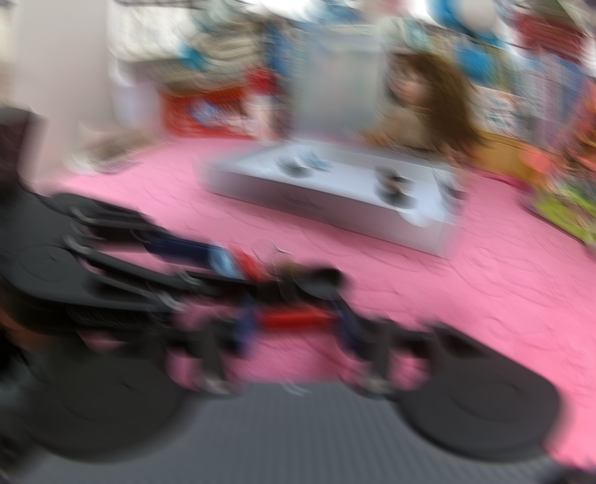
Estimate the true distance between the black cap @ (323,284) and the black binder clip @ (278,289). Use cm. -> About 3.1 cm.
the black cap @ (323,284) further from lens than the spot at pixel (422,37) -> Nope.
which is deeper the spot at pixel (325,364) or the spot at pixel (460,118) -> The spot at pixel (460,118) lies farther out.
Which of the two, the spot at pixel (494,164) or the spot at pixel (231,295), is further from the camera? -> Farther: the spot at pixel (494,164)
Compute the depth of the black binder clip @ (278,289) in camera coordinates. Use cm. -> Looks like 16.1 cm.
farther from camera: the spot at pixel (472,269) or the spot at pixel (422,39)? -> The spot at pixel (422,39) sits farther back.
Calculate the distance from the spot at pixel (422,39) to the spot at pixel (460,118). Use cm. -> That's roughly 26.2 cm.
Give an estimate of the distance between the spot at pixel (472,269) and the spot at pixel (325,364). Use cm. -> approx 16.1 cm
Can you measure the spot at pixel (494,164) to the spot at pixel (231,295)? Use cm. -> About 57.3 cm.
